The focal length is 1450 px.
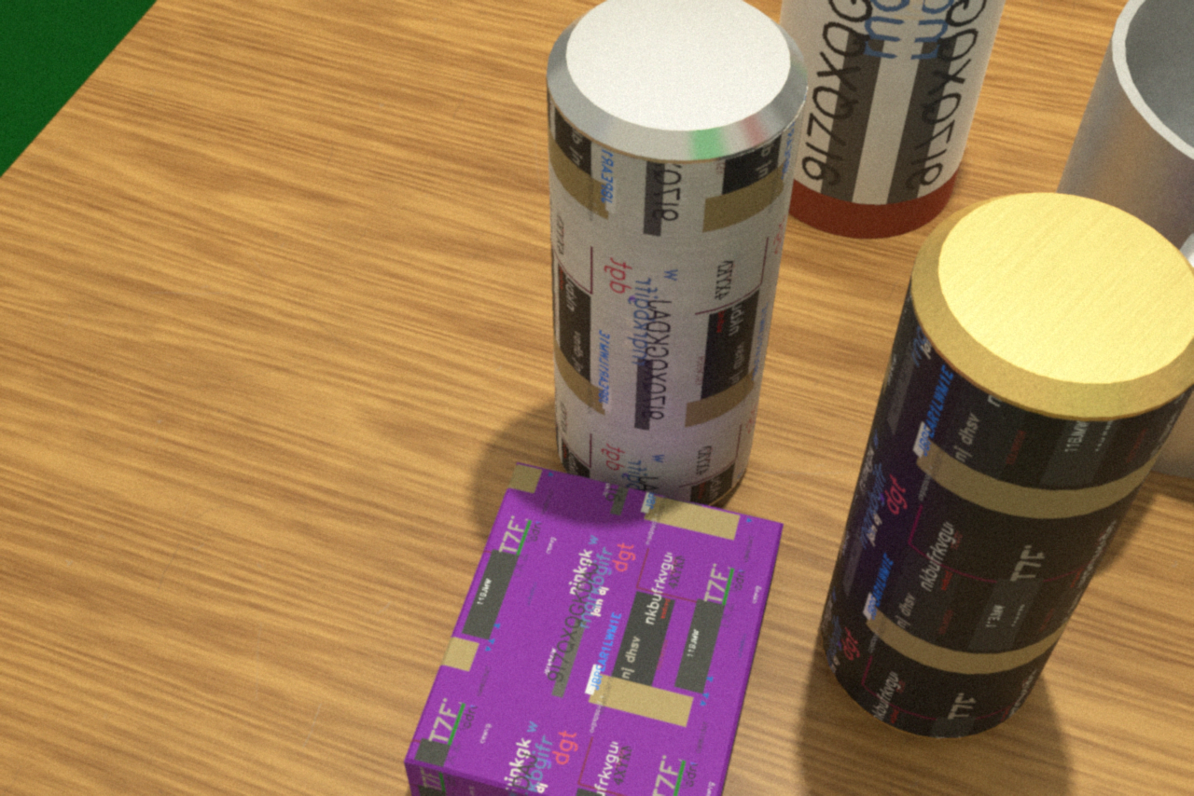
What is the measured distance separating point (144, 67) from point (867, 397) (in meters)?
0.270

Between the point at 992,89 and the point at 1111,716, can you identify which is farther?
the point at 992,89

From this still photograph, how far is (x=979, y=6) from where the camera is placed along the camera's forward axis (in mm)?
384

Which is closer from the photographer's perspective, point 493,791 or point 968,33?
point 493,791

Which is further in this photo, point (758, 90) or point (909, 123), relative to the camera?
point (909, 123)

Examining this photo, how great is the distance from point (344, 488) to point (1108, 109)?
0.706 ft

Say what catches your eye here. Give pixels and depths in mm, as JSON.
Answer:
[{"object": "can", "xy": [667, 235], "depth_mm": 294}]

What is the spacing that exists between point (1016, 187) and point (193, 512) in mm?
270

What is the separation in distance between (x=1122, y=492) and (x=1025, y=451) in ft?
0.091

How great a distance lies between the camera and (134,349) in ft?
1.367

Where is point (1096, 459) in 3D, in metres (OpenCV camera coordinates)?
(0.086, 0.011, 0.251)

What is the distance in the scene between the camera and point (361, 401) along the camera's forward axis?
1.331 feet

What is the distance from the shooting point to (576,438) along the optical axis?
0.366m

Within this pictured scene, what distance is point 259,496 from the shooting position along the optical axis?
38.6cm

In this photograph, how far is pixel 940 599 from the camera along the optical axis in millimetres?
294

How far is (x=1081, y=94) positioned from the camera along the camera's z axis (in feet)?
1.600

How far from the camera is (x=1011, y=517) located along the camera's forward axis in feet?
0.872

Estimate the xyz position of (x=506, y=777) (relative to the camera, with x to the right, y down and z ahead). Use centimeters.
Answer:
(-1.9, 8.1, 31.0)
